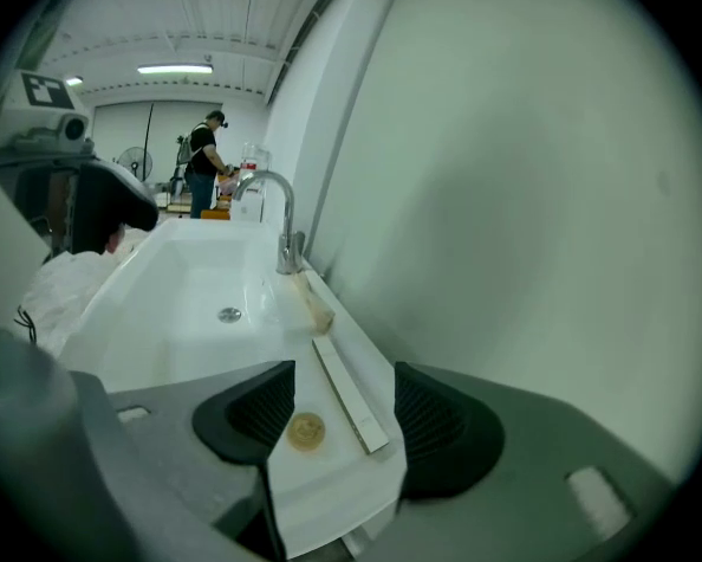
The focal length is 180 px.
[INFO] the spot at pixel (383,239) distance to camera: 43.8 cm
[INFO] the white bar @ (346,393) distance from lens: 23.5 cm
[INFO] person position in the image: (205,163)
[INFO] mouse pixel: Not found
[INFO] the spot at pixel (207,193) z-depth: 176.9 cm
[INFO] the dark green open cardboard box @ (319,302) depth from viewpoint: Can't see any dark green open cardboard box
